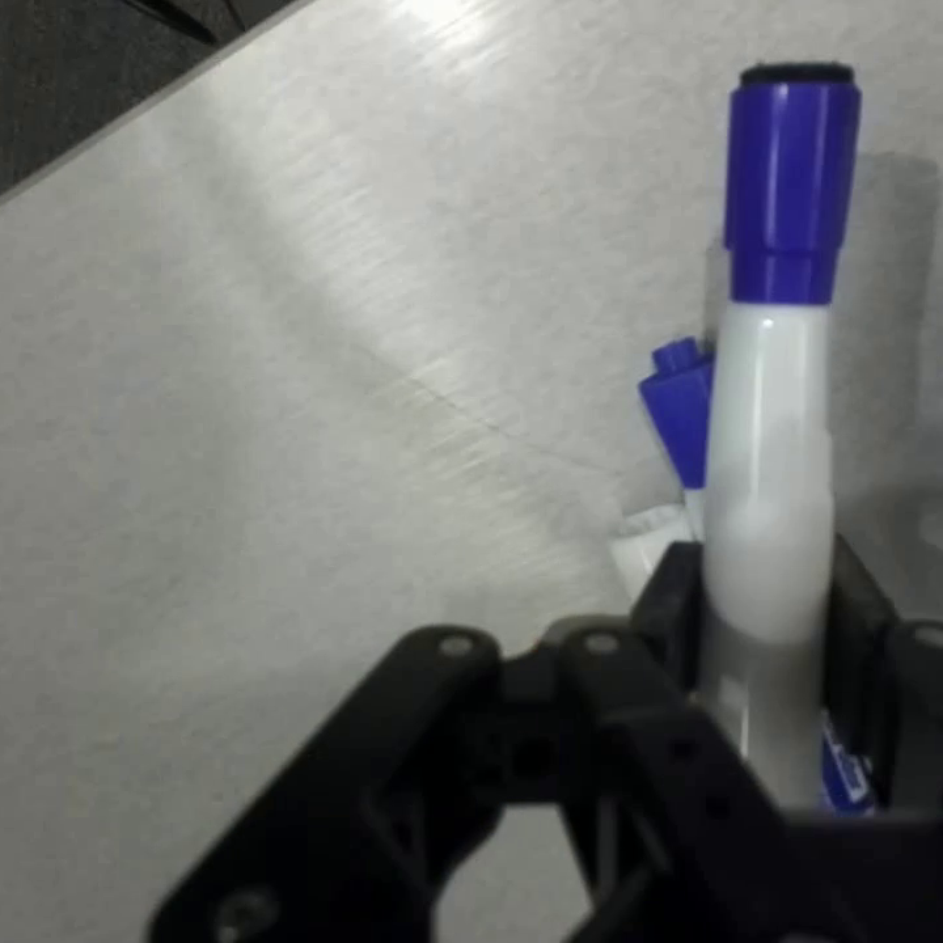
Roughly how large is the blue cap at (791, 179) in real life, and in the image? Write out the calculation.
Actual span ≈ 3.3 cm
Endpoints: (786, 303), (797, 65)
Span in the image = √((797 − 786)² + (303 − 65)²) = 238 px
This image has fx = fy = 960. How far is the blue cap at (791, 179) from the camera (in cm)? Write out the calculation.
Distance from the camera = focal length × actual span ÷ span in the image = 960 × 3.3 ÷ 238 = 13.3 cm
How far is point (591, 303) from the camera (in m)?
0.200
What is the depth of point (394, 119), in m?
0.199
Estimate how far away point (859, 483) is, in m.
0.198
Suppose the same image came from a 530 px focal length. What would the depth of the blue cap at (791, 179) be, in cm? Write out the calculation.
Distance from the camera = focal length × actual span ÷ span in the image = 530 × 3.3 ÷ 238 = 7.3 cm
